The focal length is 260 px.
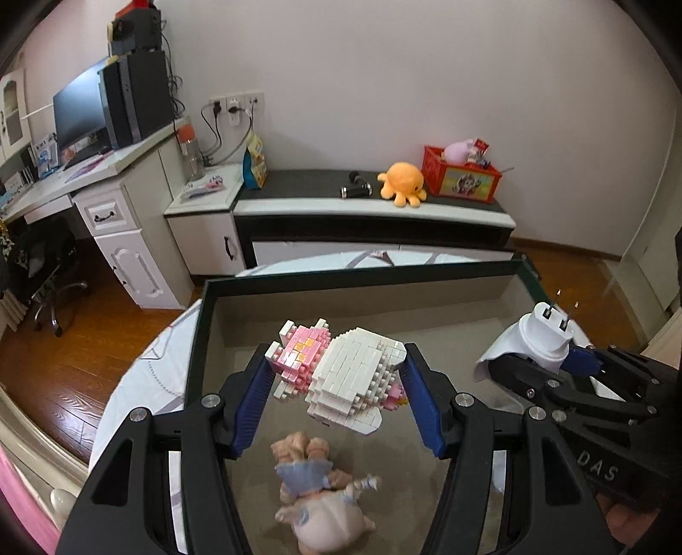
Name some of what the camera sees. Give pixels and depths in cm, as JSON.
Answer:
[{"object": "dark-rimmed box", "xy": [341, 275], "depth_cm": 19.0}, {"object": "doll", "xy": [317, 496], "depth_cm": 10.3}]

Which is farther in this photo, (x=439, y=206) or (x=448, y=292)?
(x=439, y=206)

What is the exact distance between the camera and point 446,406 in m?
0.071

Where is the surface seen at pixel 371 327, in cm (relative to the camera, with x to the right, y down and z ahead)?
(3.1, 3.8, 21.5)

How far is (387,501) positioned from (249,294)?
17.7 cm

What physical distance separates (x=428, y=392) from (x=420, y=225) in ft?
3.174

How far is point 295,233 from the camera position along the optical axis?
0.988 meters

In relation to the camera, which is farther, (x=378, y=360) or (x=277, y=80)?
(x=277, y=80)

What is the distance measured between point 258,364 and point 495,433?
8.8 cm

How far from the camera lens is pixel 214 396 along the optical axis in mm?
74

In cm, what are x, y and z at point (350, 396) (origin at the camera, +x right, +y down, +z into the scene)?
(0.5, 3.9, 8.3)

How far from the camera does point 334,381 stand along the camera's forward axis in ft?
0.287

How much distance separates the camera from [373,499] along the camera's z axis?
0.408ft

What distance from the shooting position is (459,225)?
96.4 centimetres

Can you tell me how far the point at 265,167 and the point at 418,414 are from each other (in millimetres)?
1163

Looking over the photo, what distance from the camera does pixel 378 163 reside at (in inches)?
45.07

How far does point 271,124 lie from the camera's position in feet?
3.237

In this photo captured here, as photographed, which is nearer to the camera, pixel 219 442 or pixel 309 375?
pixel 219 442
